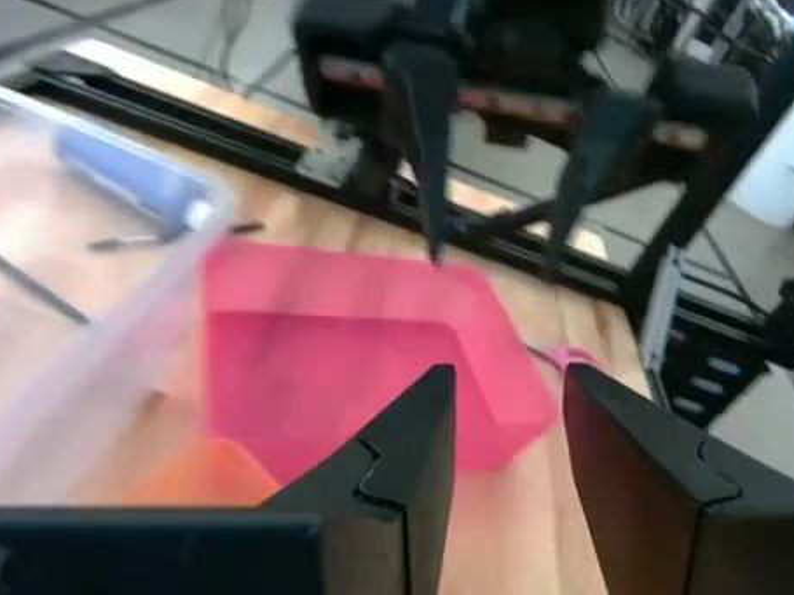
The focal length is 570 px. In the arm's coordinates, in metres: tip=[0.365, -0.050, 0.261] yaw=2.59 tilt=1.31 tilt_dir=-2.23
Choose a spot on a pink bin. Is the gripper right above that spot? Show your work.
Pink bin: at (335, 323)
Where the gripper would land: below the picture
Error right in the picture ≈ -0.023 m
Error up in the picture ≈ 0.316 m
Picture right, in the arm's axes = (cos(yaw), sin(yaw)) = (cos(2.59), sin(2.59)) = (-0.852, 0.524)
Picture up, in the arm's axes = (-sin(yaw), cos(yaw)) = (-0.524, -0.852)
Move = error right × picture right + error up × picture up = -0.023 × (-0.852, 0.524) + 0.316 × (-0.524, -0.852) = (-0.146, -0.281) m
New position = tip + move = (0.365, -0.050) + (-0.146, -0.281) = (0.219, -0.331) m
Length of the move = √((-0.146)² + (-0.281)²) = 0.317 m
Lined up (within 0.02 m)? 0.317 ≥ 0.02, so no
